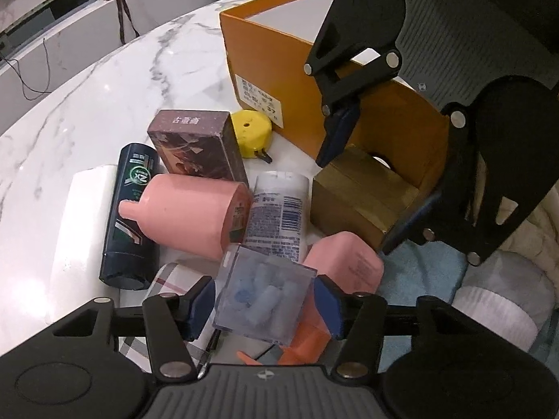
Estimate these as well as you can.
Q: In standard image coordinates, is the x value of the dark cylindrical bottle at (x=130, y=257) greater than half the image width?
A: no
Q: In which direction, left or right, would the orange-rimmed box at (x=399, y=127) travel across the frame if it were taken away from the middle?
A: right
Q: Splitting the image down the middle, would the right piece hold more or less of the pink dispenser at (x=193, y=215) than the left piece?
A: less
